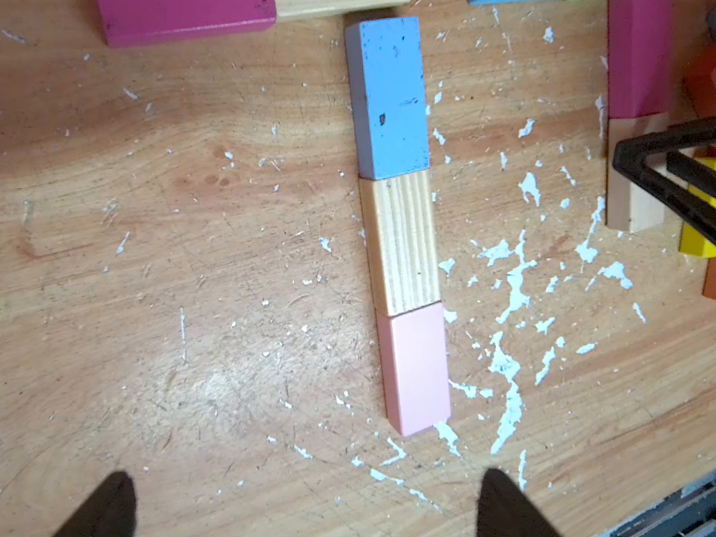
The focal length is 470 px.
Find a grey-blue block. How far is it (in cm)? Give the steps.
Position in the image: (384, 53)
Edge pixels: (352, 102), (424, 95)
Size in the image = sqrt((424 - 352)^2 + (102 - 95)^2) = 72 px
Physical size: about 3.1 cm
Depth = focal length * physical size / size in the image = 470 * 3.1 / 72 = 20.2 cm
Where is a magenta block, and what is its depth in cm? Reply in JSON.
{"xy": [644, 7], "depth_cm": 24.0}
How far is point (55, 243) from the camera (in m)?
0.172
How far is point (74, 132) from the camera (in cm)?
16.8
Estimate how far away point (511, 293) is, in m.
0.256
